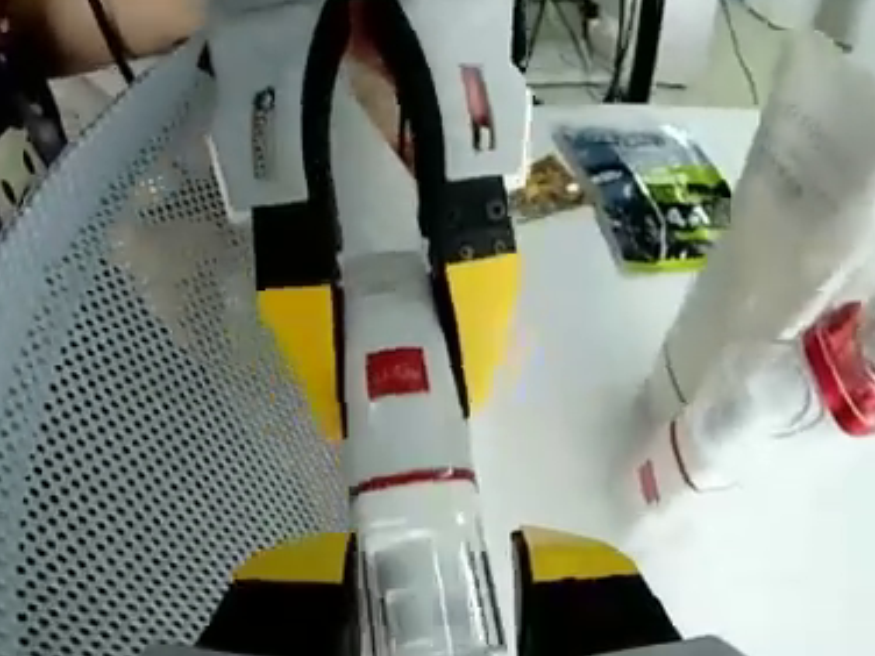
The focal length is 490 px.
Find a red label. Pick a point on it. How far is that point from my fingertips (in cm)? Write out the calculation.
Where the fingertips would meet: pixel (478, 520), depth ≈ 12.8 cm
Red label: pixel (394, 373), depth ≈ 11.9 cm
Forward = object depth - fingertip depth = 11.9 - 12.8 = -0.9 cm
Right of the fingertips ≈ -2.2 cm
Down from the fingertips ≈ -4.2 cm
Straight-line distance = √(forward² + right² + down²) = √((-0.9)² + (-2.2)² + (-4.2)²) = 4.8 cm
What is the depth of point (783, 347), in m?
0.109
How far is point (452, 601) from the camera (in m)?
0.087
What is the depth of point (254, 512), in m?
0.151
